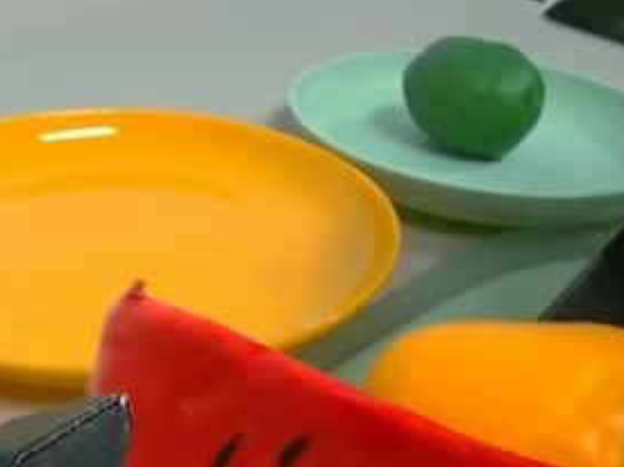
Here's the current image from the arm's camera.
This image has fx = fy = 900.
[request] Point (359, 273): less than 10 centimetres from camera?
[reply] no
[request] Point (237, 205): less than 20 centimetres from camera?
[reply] no
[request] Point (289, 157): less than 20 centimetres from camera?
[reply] no
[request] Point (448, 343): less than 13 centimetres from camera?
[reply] no
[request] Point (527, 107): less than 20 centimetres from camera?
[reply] no
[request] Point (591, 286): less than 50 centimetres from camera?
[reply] yes
